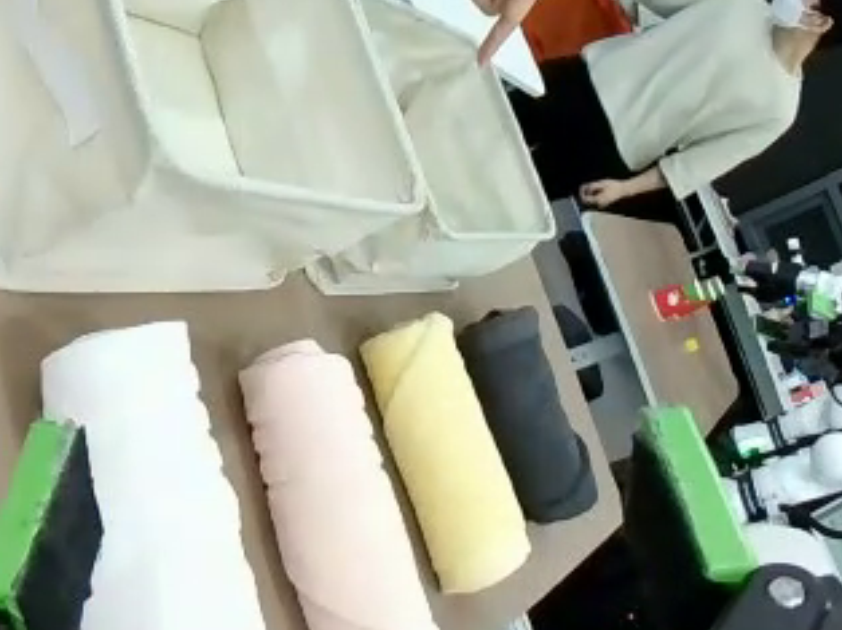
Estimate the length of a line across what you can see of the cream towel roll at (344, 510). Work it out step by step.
Physical size ~ 7.4 cm
Edge pixels: (277, 531), (394, 495)
Apparent size = sqrt((394 - 277)**2 + (531 - 495)**2) = 122 px
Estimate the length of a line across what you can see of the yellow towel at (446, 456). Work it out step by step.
Physical size ~ 20.7 cm
Edge pixels: (400, 328), (493, 583)
Apparent size = sqrt((493 - 400)**2 + (583 - 328)**2) = 271 px
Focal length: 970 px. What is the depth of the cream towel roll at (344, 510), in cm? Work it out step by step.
Depth = focal length * physical size / apparent size = 970 * 7.4 / 122 = 58.8 cm
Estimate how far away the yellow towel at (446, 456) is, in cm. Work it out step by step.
Depth = focal length * physical size / apparent size = 970 * 20.7 / 271 = 74.1 cm
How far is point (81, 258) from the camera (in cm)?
48.0
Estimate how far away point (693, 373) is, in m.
2.219
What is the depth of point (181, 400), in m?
0.449
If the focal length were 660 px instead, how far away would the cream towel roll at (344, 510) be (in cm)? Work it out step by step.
Depth = focal length * physical size / apparent size = 660 * 7.4 / 122 = 40.0 cm
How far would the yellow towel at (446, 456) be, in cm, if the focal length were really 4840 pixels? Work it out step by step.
Depth = focal length * physical size / apparent size = 4840 * 20.7 / 271 = 369.7 cm
